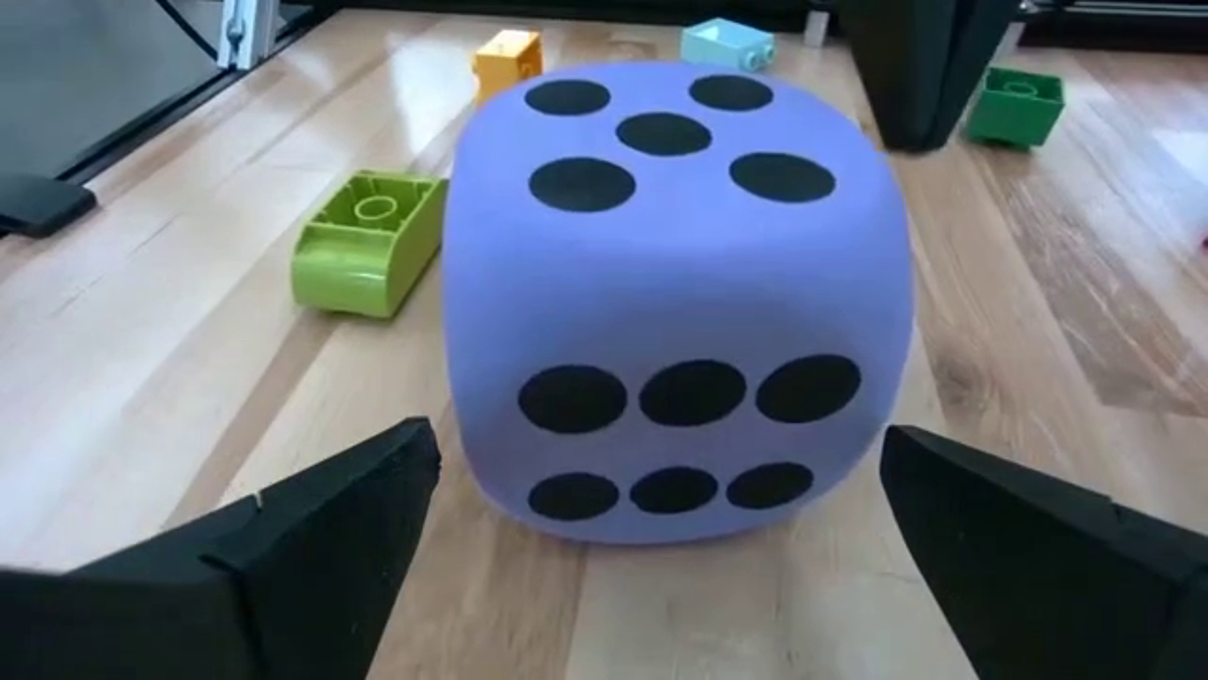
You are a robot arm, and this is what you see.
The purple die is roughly 3 inches across.
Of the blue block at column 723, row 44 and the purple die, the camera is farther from the blue block.
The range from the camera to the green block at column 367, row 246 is 7 inches.
